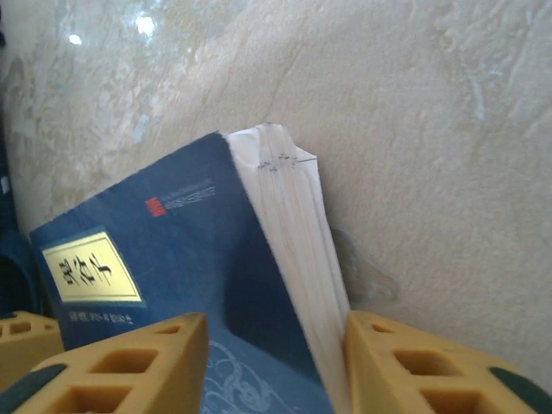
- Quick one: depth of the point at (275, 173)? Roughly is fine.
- 0.08 m
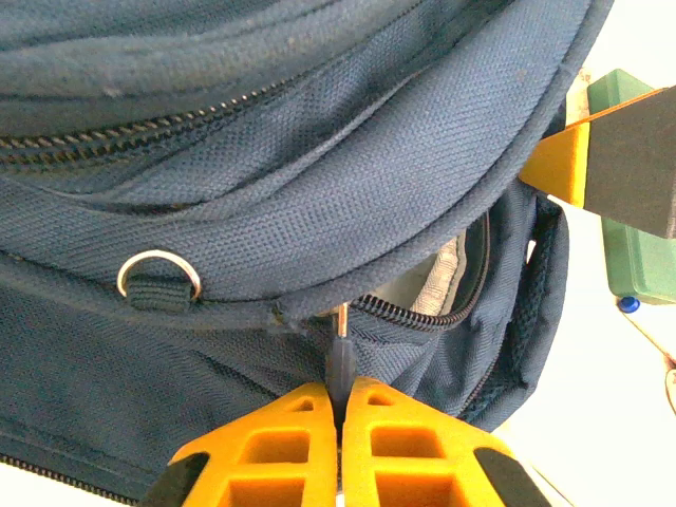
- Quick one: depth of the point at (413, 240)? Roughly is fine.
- 0.09 m
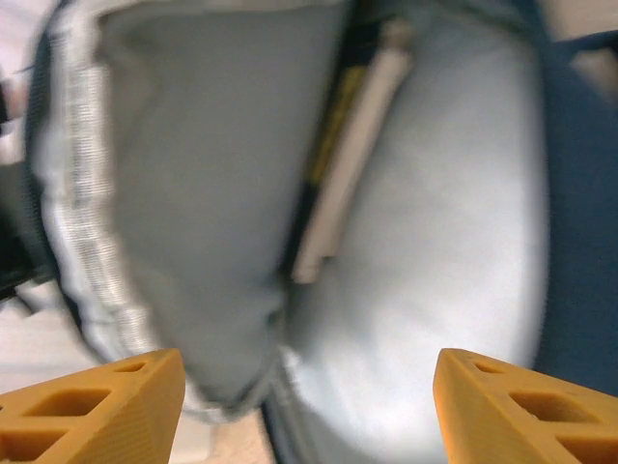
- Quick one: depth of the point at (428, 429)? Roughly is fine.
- 0.23 m
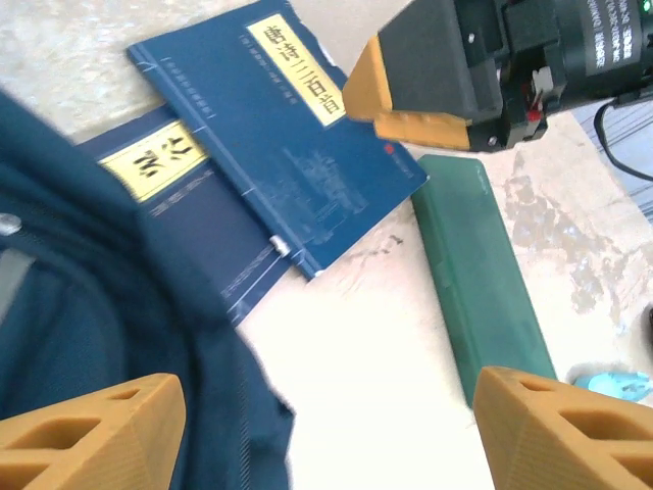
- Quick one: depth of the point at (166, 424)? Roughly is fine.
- 0.09 m
